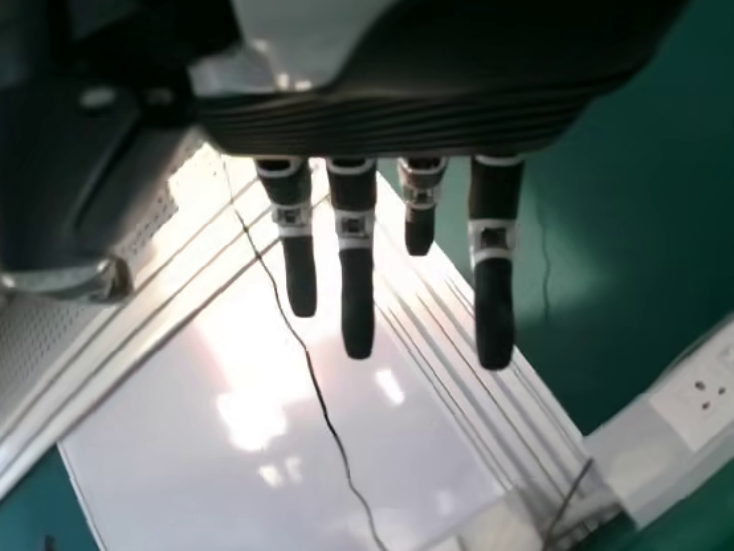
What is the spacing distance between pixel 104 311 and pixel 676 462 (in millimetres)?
886

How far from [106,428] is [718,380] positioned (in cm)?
91.2

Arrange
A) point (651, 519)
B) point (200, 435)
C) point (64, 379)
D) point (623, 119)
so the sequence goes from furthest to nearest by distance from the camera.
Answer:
1. point (64, 379)
2. point (200, 435)
3. point (623, 119)
4. point (651, 519)

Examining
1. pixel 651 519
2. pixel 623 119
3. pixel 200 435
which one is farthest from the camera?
pixel 200 435

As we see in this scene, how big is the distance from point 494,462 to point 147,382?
1.847ft

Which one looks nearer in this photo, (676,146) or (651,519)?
(651,519)

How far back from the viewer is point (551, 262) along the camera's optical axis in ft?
1.936

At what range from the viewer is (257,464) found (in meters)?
0.685

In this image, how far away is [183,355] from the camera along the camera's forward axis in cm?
76.3

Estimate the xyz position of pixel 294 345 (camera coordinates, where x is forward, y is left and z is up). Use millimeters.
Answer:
(701, 103, -99)

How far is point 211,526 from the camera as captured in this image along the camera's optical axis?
689 millimetres

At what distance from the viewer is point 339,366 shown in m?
0.672

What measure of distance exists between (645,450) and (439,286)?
1.047ft

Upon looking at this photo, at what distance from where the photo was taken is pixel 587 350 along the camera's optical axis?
0.556 m

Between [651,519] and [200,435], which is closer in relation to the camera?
[651,519]

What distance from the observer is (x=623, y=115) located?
1.904 feet

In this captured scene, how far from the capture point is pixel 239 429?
0.705m

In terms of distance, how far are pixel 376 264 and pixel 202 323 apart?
0.984 ft

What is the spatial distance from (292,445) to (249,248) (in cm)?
30.0

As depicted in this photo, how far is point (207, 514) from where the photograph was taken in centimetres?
69.6

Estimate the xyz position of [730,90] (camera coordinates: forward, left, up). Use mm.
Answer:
(523, -472, 244)

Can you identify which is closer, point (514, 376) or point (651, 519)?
point (651, 519)

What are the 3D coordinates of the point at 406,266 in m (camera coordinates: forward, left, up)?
(0.664, -0.052, 0.012)
